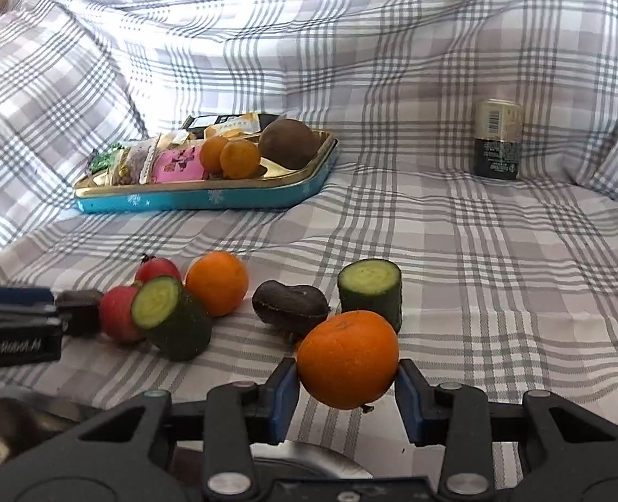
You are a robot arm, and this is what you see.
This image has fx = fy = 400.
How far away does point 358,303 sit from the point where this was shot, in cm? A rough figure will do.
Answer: 21 centimetres
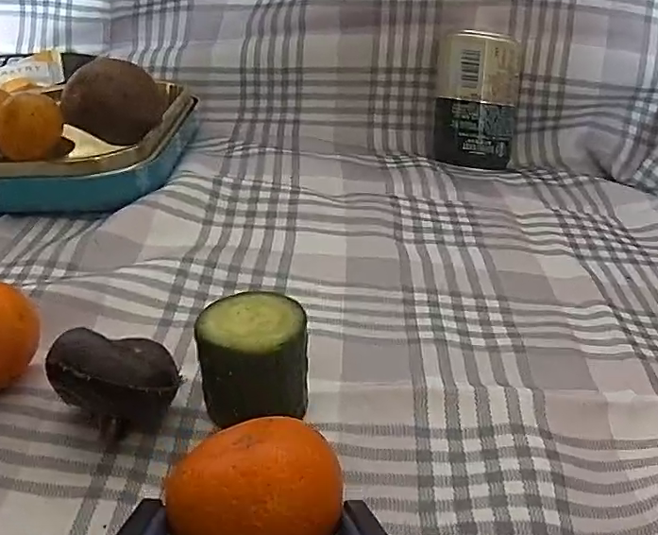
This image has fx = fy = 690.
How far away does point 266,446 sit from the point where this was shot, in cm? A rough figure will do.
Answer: 12 centimetres
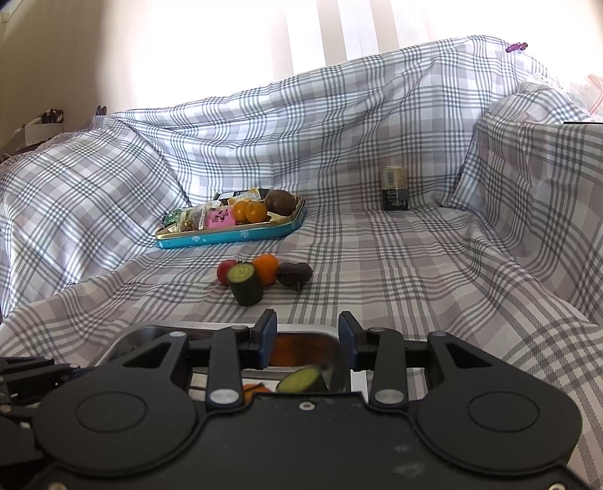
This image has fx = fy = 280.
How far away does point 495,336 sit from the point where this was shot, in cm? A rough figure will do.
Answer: 15 centimetres
